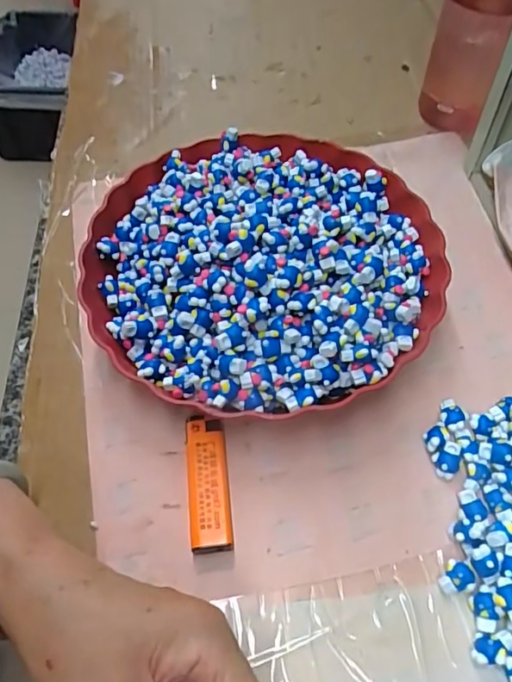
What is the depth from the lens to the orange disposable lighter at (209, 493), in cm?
31.6
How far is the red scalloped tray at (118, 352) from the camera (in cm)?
37.2
